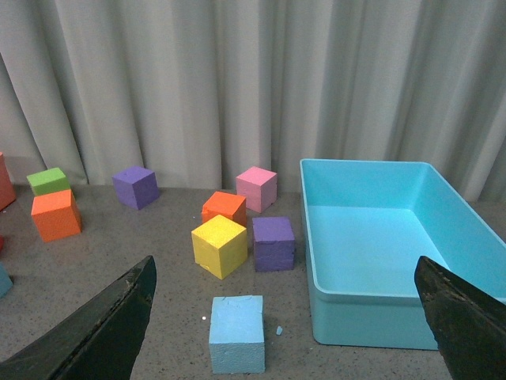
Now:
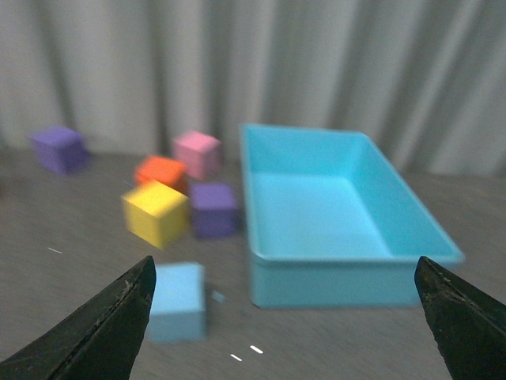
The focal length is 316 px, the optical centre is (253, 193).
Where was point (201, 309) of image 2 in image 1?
[260, 342]
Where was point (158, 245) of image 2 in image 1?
[220, 275]
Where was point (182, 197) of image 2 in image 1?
[242, 229]
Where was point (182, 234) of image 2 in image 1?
[242, 266]
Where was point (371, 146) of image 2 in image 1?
[437, 175]
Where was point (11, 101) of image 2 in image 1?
[99, 146]
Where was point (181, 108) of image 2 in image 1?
[242, 145]
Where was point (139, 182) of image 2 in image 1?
[203, 215]
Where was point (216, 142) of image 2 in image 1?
[275, 176]
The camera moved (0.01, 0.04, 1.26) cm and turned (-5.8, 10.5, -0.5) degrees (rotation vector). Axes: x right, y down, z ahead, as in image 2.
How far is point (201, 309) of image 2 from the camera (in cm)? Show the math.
Same point in image 1: (260, 342)
Lens distortion: small
Corrected for the turn = (260, 342) rotated by (5.8, -10.5, 0.5) degrees = (201, 306)
Parallax in y = 306 − 309 = -3 px, too small to triangulate
Depth by eye ≈ 31.6 cm
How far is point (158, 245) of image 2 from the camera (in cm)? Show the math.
Same point in image 1: (220, 275)
Lens distortion: small
Corrected for the turn = (220, 275) rotated by (5.8, -10.5, 0.5) degrees = (160, 243)
Parallax in x = 160 − 158 = 2 px, too small to triangulate
Depth by eye ≈ 44.4 cm
